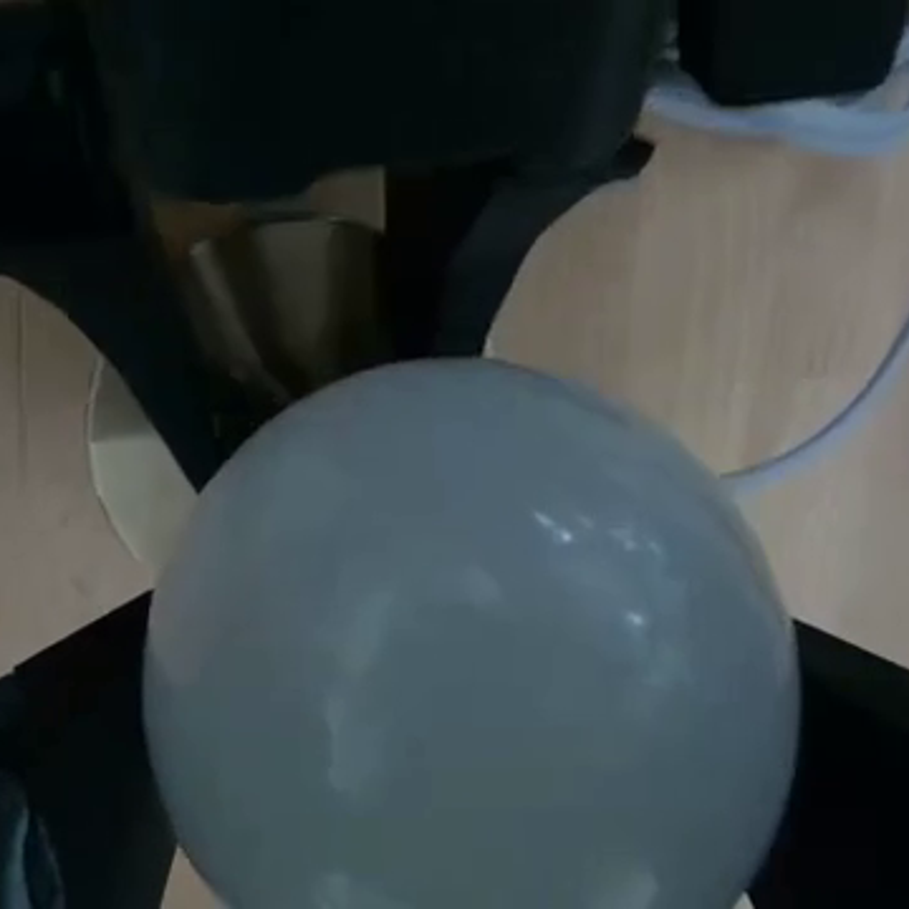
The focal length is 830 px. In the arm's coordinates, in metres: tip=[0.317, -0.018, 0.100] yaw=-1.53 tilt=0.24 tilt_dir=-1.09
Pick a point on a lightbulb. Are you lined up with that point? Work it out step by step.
Lightbulb: pixel (475, 629)
Going straight down, the gripper lands at: (437, 598)
Error right in the picture ~ -0.010 m (as if seen from straight overhead; perspective puts the point's pixel right of the landing spot)
Error up in the picture ~ 0.016 m (as if seen from straight overhead; perspective puts the point's pixel below the landing spot)
Picture right, in the arm's axes = (cos(yaw), sin(yaw)) = (cos(-1.53), sin(-1.53)) = (0.041, -0.999)
Picture up, in the arm's axes = (-sin(yaw), cos(yaw)) = (0.999, 0.041)
Move = error right * picture right + error up * picture up = -0.010 * (0.041, -0.999) + 0.016 * (0.999, 0.041) = (0.016, 0.011) m
Goal = tip + move = (0.317, -0.018) + (0.016, 0.011) = (0.333, -0.007) m
Length of the move = sqrt(0.016**2 + 0.011**2) = 0.019 m
Lined up (within 0.02 m)? 0.019 < 0.02, so yes
